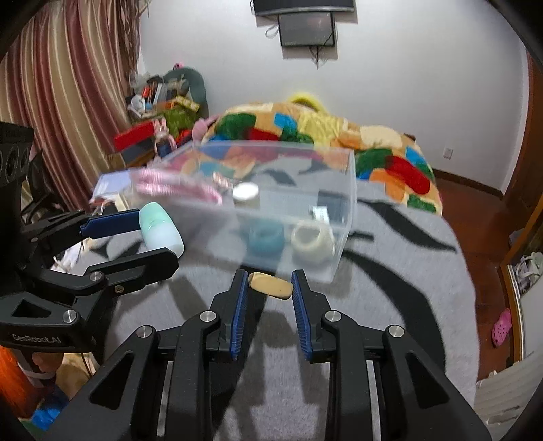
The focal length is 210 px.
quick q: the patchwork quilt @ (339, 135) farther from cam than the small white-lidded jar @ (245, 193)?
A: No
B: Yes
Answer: B: Yes
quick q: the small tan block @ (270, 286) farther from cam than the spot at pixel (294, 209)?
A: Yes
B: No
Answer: B: No
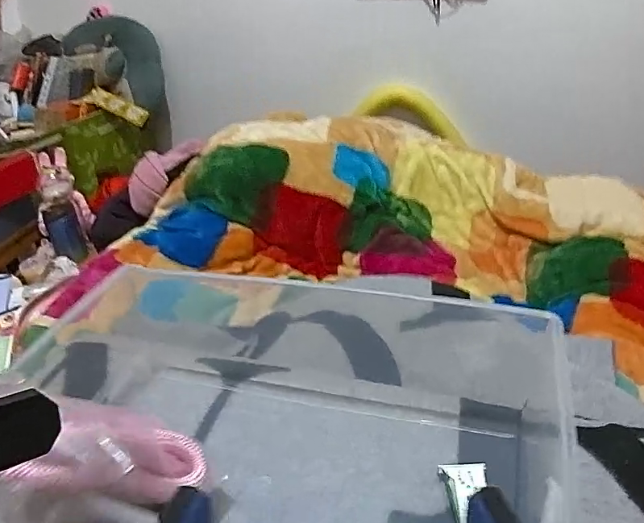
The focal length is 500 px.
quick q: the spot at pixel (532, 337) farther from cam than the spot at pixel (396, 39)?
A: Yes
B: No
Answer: B: No
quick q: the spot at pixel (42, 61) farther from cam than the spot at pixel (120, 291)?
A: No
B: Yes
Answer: B: Yes
